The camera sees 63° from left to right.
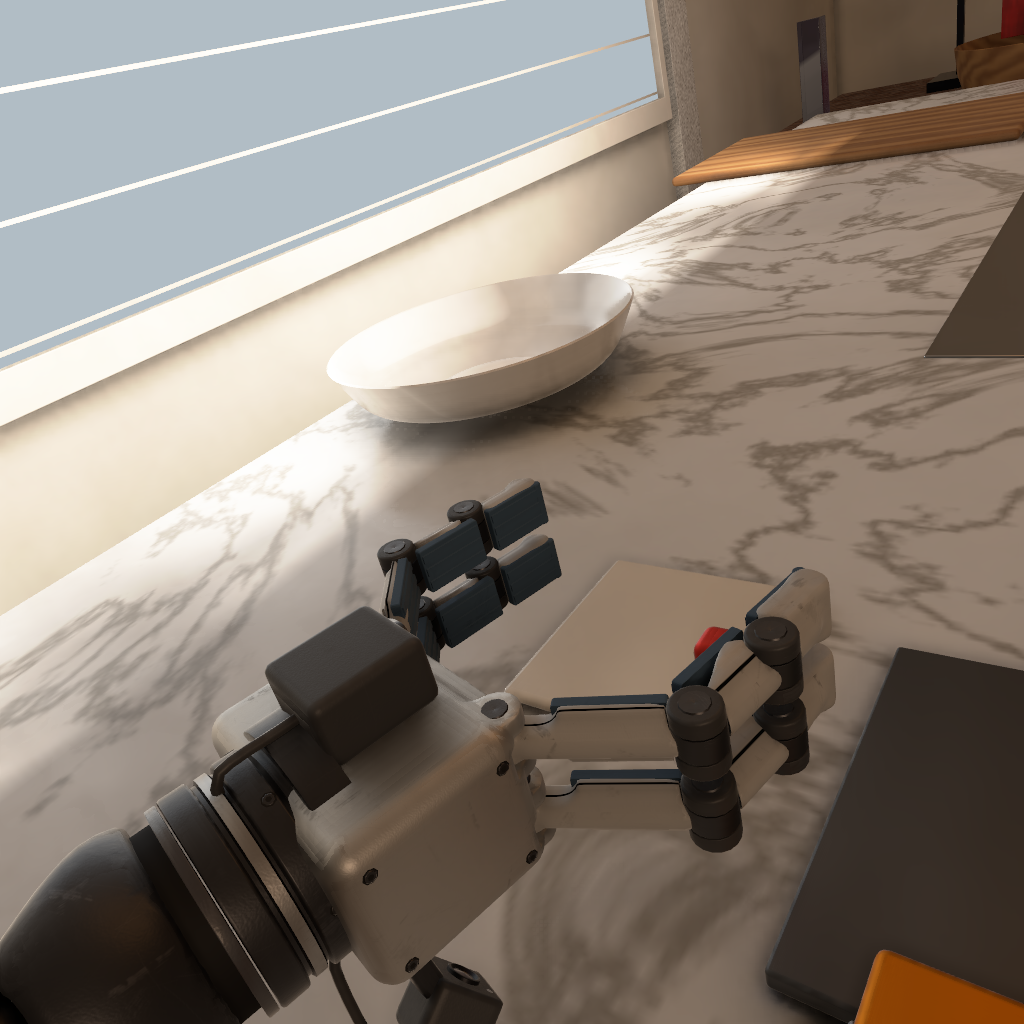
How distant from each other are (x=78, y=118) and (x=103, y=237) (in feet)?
0.487

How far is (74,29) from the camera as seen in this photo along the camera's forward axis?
42.01 inches

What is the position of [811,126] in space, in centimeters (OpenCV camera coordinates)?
(69.5, -89.4, 192.0)

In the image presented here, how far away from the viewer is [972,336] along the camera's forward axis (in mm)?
703

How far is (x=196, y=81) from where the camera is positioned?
1206mm

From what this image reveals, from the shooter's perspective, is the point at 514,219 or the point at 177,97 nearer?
the point at 177,97

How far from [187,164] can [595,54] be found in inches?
47.38

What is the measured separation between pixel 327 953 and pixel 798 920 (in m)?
0.171

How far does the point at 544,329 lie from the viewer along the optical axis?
94.8cm

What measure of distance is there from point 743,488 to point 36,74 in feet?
3.392

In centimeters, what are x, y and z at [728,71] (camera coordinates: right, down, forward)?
(68.9, -140.3, 263.4)

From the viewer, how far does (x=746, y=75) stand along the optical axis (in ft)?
9.004

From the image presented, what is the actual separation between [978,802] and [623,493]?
33.6 centimetres

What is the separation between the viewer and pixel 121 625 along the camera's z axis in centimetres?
61.8

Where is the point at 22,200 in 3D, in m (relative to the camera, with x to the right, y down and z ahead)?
(-0.616, -0.392, 1.041)

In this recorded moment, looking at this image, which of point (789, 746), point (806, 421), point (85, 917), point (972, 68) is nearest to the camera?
point (85, 917)

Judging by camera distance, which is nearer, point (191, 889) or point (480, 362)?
point (191, 889)

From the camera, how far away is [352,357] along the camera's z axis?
0.899m

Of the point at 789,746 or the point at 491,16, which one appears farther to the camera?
the point at 491,16

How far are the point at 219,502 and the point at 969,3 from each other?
3571 millimetres

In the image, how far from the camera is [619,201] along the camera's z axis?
7.220 ft

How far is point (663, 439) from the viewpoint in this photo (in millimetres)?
676

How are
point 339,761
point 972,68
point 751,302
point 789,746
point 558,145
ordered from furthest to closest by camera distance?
point 972,68 > point 558,145 > point 751,302 > point 789,746 > point 339,761
